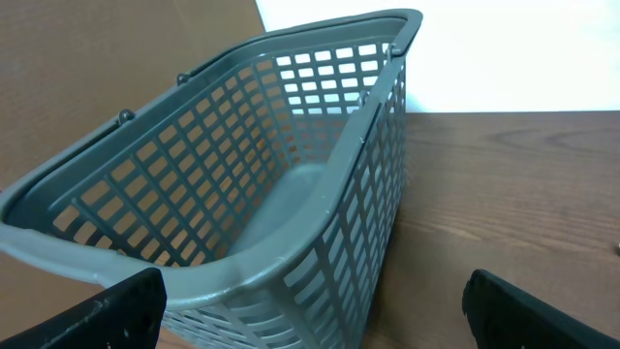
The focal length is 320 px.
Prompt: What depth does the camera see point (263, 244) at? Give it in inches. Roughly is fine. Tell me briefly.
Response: The z-distance from the camera to point (263, 244) is 6 in.

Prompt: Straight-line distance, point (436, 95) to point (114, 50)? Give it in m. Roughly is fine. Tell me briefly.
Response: From point (436, 95) to point (114, 50) it is 0.59 m.

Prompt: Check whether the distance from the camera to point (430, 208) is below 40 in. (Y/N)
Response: Y

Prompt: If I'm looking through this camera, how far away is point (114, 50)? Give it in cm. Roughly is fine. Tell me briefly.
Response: The range from the camera to point (114, 50) is 46 cm.

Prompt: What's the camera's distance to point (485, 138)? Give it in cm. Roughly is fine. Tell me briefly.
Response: The camera is separated from point (485, 138) by 58 cm.

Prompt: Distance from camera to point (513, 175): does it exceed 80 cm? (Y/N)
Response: N

